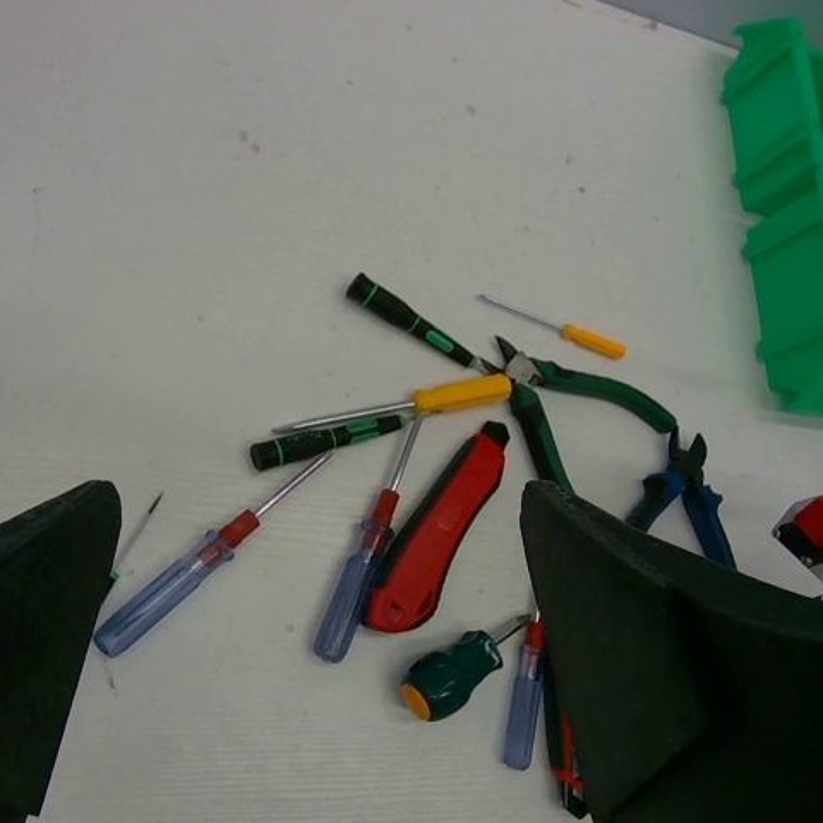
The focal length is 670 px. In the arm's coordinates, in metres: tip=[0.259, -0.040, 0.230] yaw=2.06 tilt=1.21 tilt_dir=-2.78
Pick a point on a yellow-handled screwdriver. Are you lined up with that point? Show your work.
Yellow-handled screwdriver: pixel (585, 338)
Where the gripper would land if lowered vertically: (208, 575)
Error right in the picture: about 0.256 m
Error up in the picture: about 0.168 m
Picture right, in the arm's axes = (cos(yaw), sin(yaw)) = (cos(2.06), sin(2.06)) = (-0.470, 0.883)
Picture up, in the arm's axes = (-sin(yaw), cos(yaw)) = (-0.883, -0.470)
Move = error right * picture right + error up * picture up = 0.256 * (-0.470, 0.883) + 0.168 * (-0.883, -0.470) = (-0.269, 0.147) m
Target = tip + move = (0.259, -0.040) + (-0.269, 0.147) = (-0.010, 0.107) m
Distance to move = sqrt((-0.269)^2 + 0.147^2) = 0.307 m
Lined up (within 0.02 m)? 0.307 >= 0.02, so no
